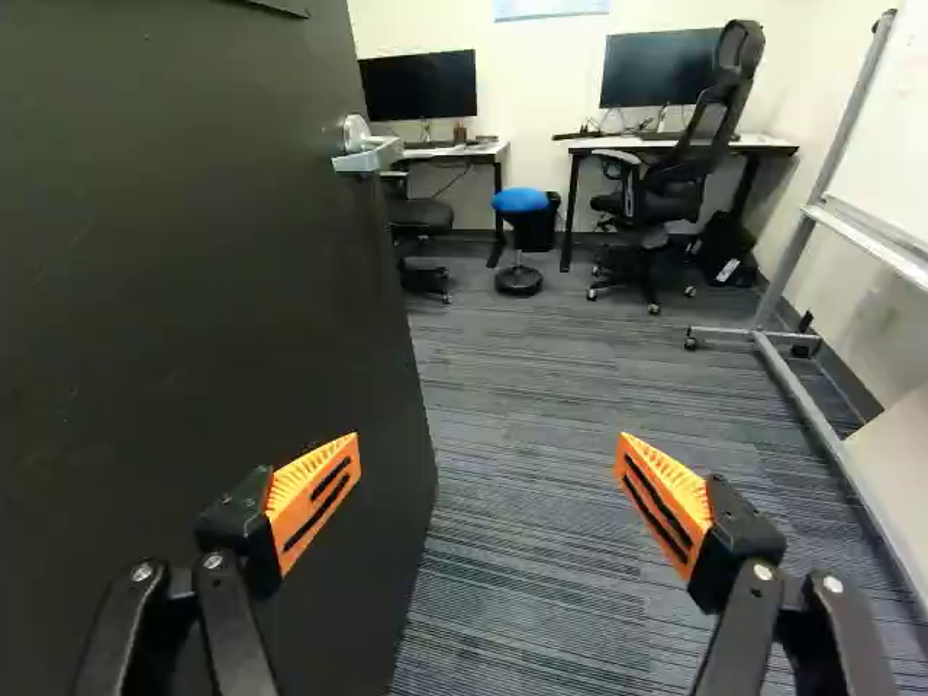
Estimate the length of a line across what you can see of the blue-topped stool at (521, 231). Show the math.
Real span ≈ 60.9 cm
Edges: (512, 293), (529, 187)
Span in pixels = √((529 - 512)² + (293 - 187)²) = 107 px
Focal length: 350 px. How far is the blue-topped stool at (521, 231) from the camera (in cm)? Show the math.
Depth = focal length × real span / span in pixels = 350 × 60.9 / 107 = 199.2 cm
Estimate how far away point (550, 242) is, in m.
2.790
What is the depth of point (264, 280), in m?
0.339
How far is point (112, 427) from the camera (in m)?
0.213
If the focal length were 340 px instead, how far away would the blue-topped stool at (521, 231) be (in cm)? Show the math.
Depth = focal length × real span / span in pixels = 340 × 60.9 / 107 = 193.5 cm
